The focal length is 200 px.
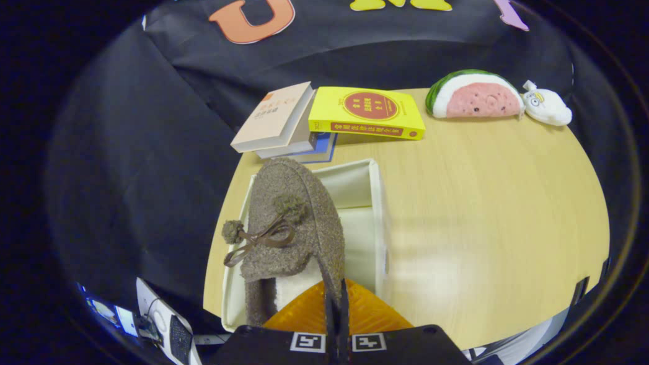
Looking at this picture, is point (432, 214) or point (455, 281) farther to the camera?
point (432, 214)

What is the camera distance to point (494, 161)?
323mm

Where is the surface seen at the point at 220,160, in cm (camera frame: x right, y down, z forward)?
(-52.4, -13.3, 90.0)

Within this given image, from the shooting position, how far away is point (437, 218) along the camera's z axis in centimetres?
31.2

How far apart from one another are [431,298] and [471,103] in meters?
0.500

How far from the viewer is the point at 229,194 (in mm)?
553

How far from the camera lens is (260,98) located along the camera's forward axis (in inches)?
30.97

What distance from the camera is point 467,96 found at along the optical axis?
347 mm

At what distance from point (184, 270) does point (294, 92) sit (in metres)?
0.971

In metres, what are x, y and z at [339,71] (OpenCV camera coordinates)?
(0.044, -0.486, 0.647)

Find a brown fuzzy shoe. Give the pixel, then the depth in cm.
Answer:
(291, 214), 14.4 cm

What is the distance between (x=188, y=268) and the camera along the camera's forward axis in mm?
687

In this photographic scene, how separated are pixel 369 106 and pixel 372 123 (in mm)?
70

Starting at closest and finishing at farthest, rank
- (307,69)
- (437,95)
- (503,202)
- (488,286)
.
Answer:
(488,286) → (503,202) → (437,95) → (307,69)

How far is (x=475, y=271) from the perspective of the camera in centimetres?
22.6

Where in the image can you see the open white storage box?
(368, 214)

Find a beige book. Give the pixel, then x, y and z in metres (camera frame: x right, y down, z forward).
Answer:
[275, 118], at (-0.129, -0.192, 0.484)

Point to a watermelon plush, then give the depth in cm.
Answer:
[473, 96], 33.9 cm

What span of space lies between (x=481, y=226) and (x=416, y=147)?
0.810 ft

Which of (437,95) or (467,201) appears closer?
(467,201)

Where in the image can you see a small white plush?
(546, 105)

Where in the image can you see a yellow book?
(365, 111)

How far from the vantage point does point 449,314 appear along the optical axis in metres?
0.200
